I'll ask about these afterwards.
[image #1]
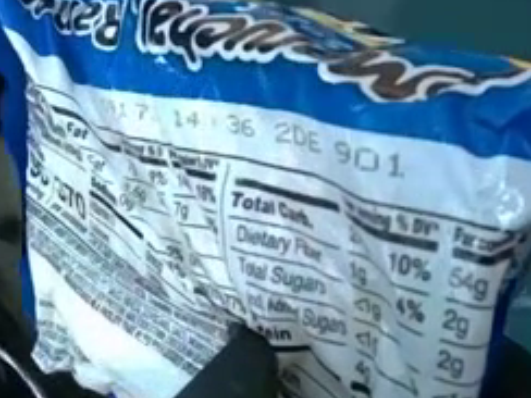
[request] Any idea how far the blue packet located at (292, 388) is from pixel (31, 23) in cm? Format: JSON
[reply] {"estimate_cm": 7.6}
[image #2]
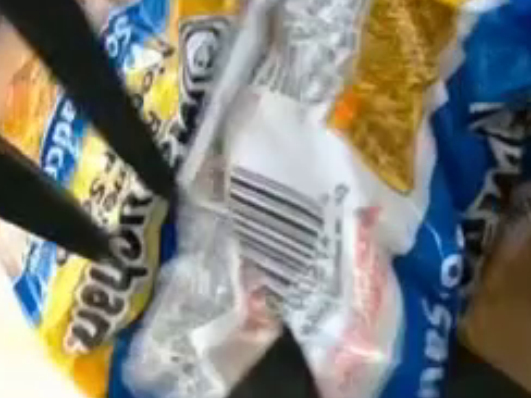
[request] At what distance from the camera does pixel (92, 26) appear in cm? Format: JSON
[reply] {"estimate_cm": 10.9}
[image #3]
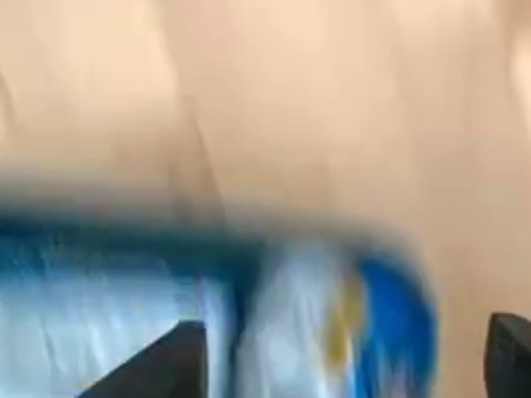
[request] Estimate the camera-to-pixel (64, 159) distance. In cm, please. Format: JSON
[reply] {"estimate_cm": 28.9}
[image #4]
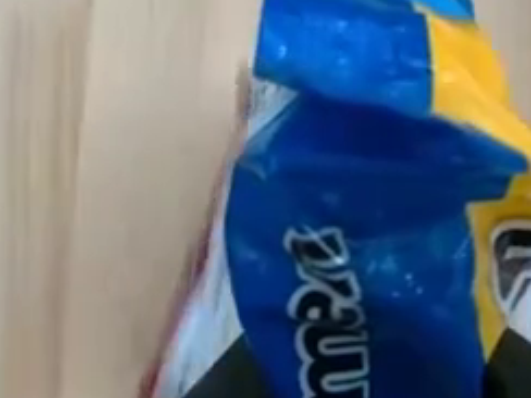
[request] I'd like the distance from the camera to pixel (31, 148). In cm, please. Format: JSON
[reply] {"estimate_cm": 28.6}
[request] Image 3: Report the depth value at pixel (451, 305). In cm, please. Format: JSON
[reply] {"estimate_cm": 30.6}
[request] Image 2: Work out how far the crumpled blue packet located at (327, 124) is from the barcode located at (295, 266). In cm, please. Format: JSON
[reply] {"estimate_cm": 2.0}
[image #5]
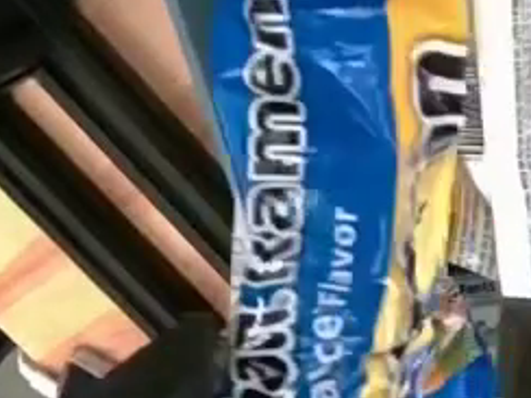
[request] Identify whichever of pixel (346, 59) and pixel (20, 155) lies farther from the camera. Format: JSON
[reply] {"estimate": "pixel (20, 155)"}
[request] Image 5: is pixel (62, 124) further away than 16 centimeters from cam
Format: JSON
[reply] {"estimate": true}
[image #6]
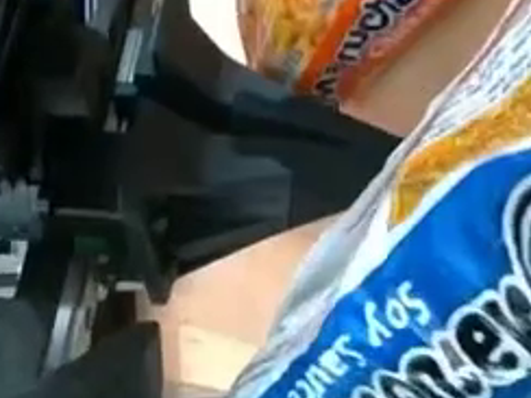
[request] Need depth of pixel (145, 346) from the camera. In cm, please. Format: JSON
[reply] {"estimate_cm": 9.2}
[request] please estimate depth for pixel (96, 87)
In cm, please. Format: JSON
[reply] {"estimate_cm": 17.7}
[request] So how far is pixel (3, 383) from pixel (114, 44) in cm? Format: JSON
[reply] {"estimate_cm": 9.2}
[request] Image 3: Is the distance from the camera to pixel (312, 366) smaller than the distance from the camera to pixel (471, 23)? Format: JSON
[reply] {"estimate": true}
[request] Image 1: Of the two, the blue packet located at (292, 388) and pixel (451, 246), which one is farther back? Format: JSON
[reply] {"estimate": "blue packet located at (292, 388)"}
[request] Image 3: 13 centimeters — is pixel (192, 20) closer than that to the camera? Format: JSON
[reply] {"estimate": false}
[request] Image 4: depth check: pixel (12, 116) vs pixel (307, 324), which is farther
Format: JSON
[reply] {"estimate": "pixel (12, 116)"}
